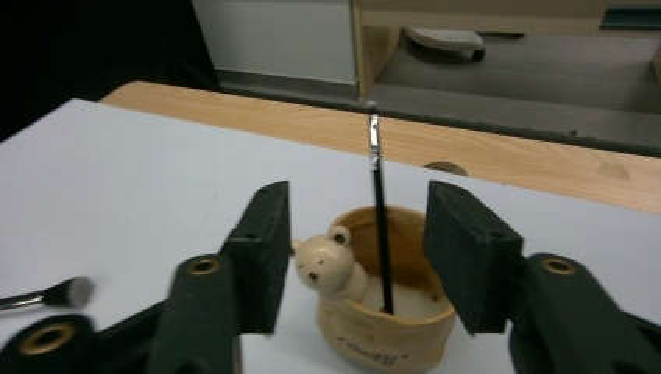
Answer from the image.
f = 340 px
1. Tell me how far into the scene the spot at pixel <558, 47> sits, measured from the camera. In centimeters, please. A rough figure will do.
168 cm
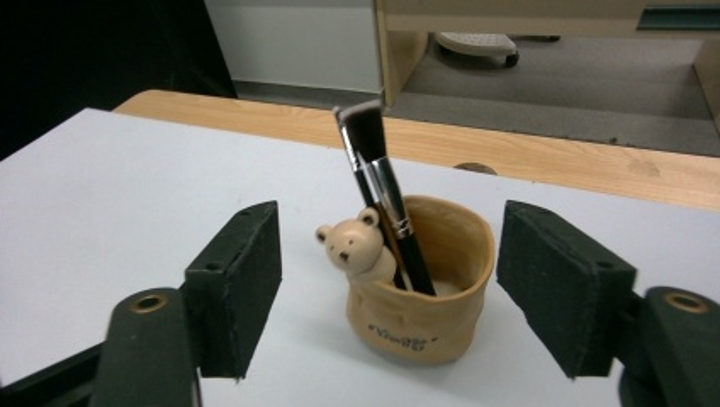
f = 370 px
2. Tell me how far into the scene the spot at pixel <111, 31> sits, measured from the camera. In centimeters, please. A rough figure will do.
123 cm
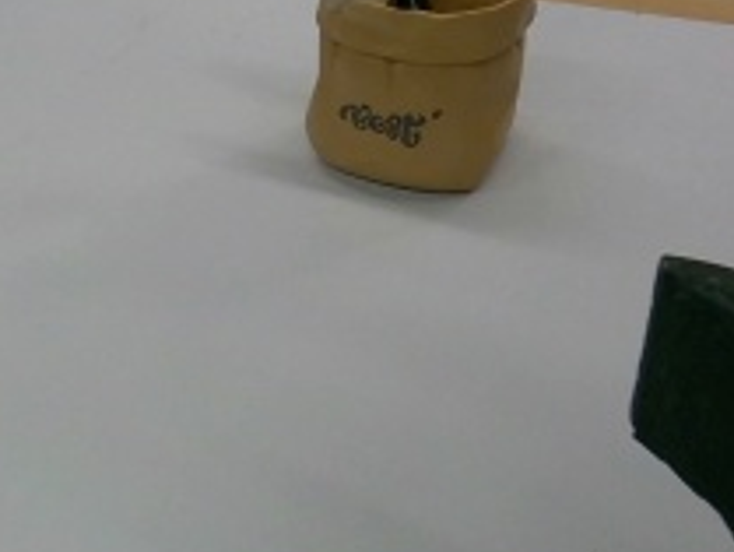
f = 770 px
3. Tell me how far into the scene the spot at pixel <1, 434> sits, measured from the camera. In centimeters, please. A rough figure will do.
22 cm
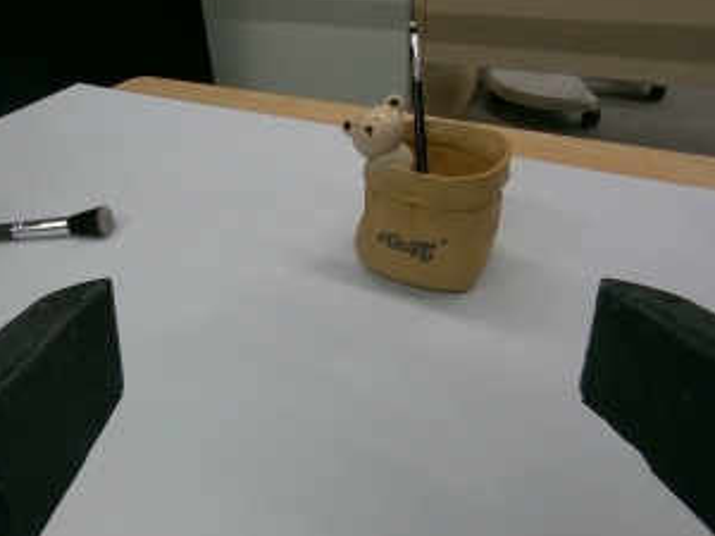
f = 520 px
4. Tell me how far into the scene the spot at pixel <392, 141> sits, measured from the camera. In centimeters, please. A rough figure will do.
26 cm
